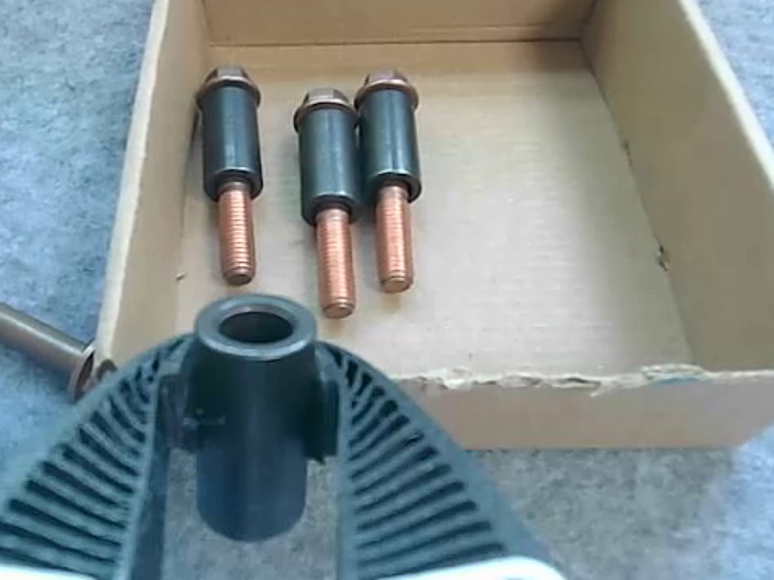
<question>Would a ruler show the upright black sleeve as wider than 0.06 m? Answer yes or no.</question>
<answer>No.</answer>
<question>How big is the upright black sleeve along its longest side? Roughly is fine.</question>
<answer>0.04 m.</answer>
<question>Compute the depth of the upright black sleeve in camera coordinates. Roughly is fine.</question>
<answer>0.12 m.</answer>
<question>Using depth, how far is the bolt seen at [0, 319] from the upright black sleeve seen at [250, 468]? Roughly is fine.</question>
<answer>0.11 m.</answer>
